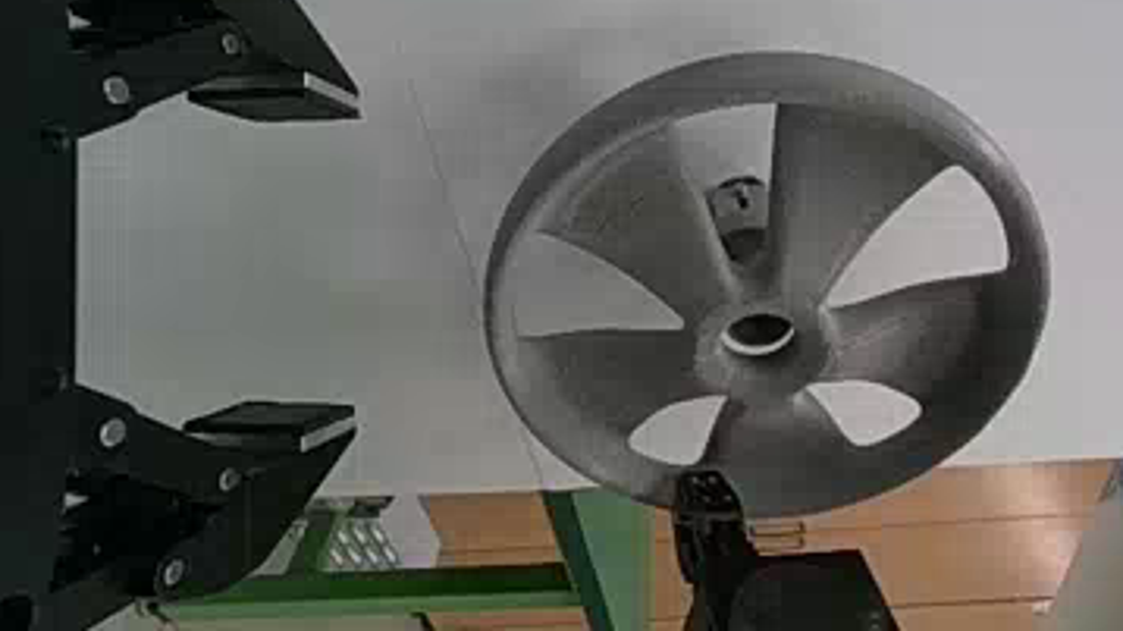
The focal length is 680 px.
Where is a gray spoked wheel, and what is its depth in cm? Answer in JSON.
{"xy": [936, 340], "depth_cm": 37.8}
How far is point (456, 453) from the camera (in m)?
0.62
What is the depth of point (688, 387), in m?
0.41
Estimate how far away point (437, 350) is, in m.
0.55
